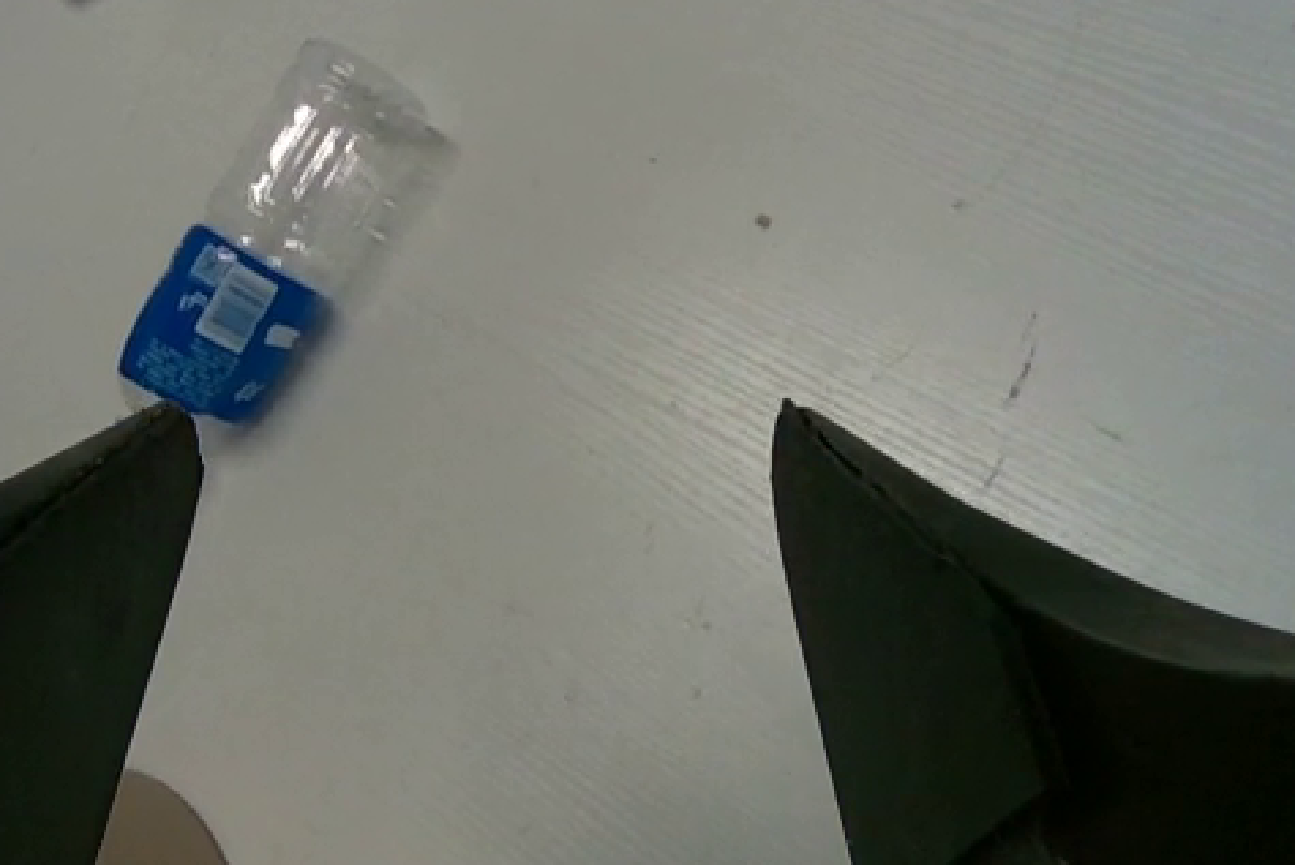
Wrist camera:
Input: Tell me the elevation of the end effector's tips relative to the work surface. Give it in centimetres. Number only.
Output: 26.7
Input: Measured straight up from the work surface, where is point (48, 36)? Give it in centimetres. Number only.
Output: 0.0
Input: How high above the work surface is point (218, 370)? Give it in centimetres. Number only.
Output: 4.9
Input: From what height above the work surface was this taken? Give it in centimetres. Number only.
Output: 40.2
